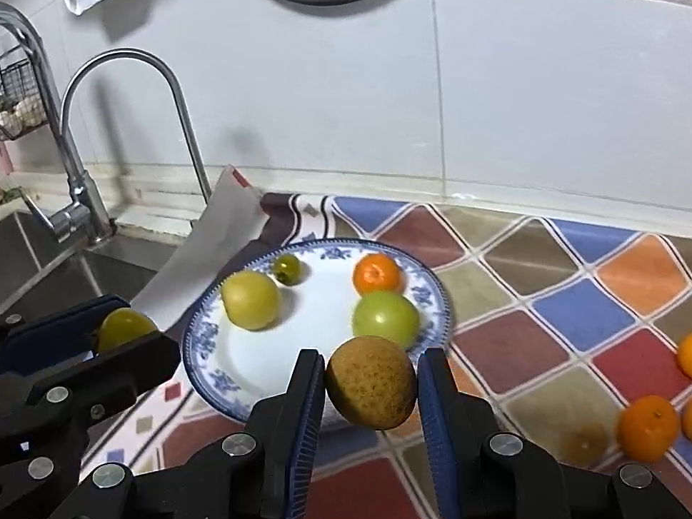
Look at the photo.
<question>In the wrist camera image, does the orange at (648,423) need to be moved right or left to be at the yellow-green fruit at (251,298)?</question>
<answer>left</answer>
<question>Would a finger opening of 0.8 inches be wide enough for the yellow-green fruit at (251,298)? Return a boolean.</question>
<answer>False</answer>
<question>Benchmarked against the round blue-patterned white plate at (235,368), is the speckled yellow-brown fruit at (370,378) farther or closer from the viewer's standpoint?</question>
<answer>closer</answer>
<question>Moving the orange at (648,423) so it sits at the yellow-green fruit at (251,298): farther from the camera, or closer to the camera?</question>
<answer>farther</answer>
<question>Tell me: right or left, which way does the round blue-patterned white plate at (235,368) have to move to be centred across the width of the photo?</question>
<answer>right</answer>
